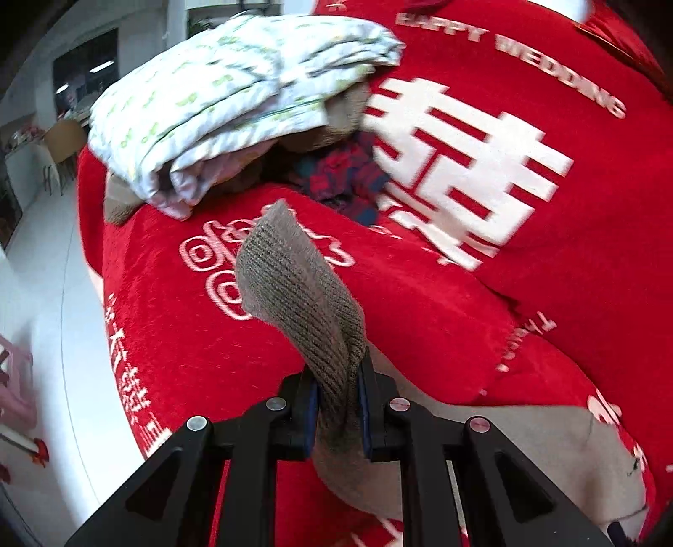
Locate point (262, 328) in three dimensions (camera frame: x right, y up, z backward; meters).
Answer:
(-0.076, -0.041, -0.247)

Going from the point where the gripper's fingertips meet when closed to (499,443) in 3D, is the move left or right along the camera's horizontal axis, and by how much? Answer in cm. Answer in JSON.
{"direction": "right", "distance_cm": 4.6}

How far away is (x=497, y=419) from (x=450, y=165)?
0.361 metres

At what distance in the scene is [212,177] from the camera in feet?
0.972

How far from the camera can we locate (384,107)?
1.276 feet

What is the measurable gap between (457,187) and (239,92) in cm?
33.9

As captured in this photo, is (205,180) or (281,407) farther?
(205,180)

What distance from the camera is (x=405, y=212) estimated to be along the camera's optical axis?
443 mm

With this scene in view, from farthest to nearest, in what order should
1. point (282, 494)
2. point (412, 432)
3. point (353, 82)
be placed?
1. point (353, 82)
2. point (282, 494)
3. point (412, 432)

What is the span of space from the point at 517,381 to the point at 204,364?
1.228 feet

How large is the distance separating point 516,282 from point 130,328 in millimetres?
525

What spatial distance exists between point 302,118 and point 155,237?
0.898ft

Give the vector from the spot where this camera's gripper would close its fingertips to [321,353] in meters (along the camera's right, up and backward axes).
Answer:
(-0.006, 0.011, 0.039)

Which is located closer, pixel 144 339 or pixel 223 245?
pixel 144 339

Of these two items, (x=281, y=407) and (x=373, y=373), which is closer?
(x=281, y=407)

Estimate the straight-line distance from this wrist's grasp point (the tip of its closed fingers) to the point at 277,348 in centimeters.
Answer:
12.4

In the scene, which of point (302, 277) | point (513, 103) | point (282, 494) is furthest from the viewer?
point (513, 103)

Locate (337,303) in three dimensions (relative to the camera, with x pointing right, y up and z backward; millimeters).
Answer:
(0, -6, -100)

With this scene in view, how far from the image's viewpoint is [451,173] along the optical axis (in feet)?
1.154

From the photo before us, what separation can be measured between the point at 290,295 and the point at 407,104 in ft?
1.490

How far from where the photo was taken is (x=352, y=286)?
11.71 inches

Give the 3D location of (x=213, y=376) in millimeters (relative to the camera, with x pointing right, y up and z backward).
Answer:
(-116, -82, -209)

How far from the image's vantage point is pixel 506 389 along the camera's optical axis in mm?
266

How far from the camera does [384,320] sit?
277 mm

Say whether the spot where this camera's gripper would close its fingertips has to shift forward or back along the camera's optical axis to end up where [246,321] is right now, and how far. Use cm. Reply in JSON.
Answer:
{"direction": "forward", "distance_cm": 11.7}

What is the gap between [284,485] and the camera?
16.0 cm

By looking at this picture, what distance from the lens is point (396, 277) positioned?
0.316 meters
